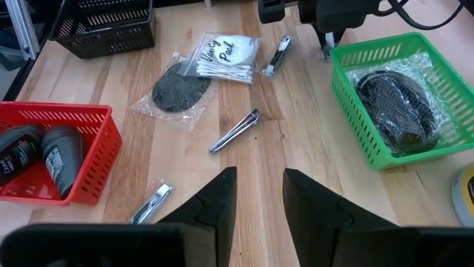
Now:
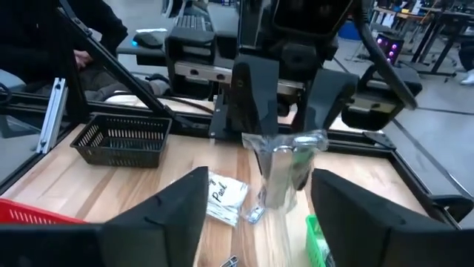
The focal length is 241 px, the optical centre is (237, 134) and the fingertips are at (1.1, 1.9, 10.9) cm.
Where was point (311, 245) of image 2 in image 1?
[338, 80]
